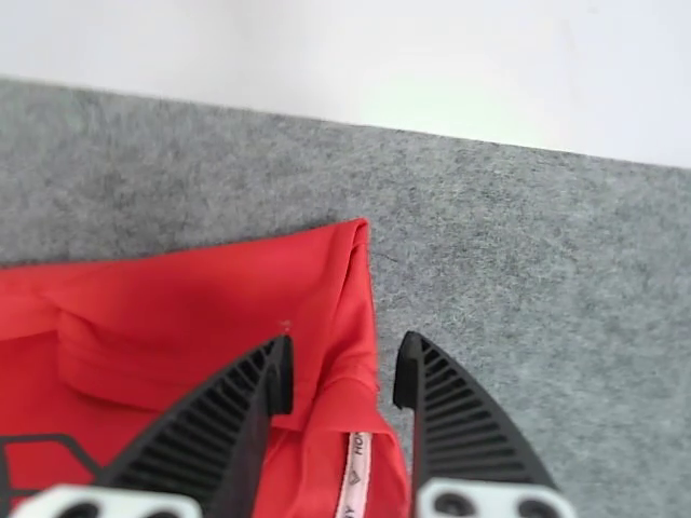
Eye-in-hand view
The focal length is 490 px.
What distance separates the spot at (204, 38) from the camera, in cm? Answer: about 28.9 cm
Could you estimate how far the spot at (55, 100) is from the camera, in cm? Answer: about 28.9 cm
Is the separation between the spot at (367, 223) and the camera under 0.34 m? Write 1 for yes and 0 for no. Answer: 1
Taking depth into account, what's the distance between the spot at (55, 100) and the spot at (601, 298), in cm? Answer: about 31.1 cm
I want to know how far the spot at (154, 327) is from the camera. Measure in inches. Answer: about 7.4 in
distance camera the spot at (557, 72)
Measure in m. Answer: about 0.259 m
